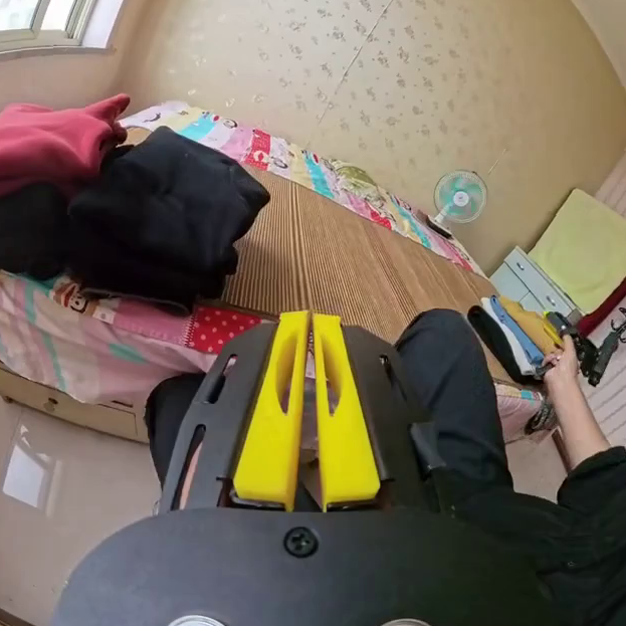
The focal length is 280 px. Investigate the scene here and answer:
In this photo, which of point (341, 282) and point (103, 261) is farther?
point (341, 282)

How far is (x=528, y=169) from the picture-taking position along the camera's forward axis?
216.9cm

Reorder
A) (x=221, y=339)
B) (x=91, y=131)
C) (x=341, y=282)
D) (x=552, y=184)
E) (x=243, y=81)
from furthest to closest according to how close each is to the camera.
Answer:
(x=552, y=184) > (x=243, y=81) > (x=341, y=282) > (x=221, y=339) > (x=91, y=131)

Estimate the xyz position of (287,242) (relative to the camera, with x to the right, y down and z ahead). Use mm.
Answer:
(-77, -217, 856)

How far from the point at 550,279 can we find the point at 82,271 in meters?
3.532

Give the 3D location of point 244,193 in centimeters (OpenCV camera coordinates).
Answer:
(-13.5, -23.7, 52.4)

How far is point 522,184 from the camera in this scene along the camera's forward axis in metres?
2.289

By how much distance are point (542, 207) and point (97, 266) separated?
377.1cm

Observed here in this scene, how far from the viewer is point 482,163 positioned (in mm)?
2161

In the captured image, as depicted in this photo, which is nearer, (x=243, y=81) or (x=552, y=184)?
(x=243, y=81)

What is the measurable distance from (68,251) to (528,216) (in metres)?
3.696

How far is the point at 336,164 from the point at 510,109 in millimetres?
1746

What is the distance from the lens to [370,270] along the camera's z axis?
100.6 cm

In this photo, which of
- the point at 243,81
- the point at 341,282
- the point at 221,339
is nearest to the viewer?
the point at 221,339

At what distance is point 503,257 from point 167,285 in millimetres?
3603

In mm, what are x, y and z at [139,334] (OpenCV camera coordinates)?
(-307, 35, 444)

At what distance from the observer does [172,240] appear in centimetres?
38.6

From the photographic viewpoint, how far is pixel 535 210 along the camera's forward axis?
2.489 metres

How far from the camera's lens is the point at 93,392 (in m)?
0.487

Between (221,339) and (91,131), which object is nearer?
(91,131)

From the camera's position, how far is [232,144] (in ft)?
4.576

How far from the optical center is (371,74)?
1.657m

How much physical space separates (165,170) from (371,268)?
30.08 inches
